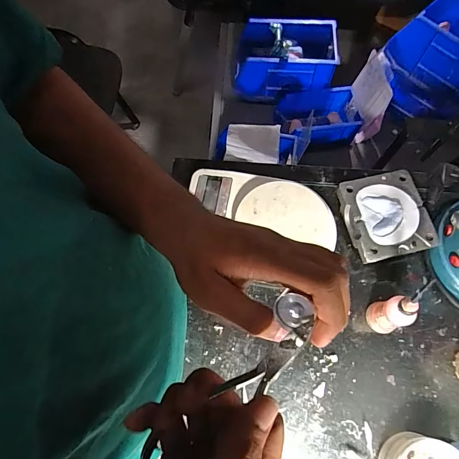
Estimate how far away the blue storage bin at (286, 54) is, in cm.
82.9
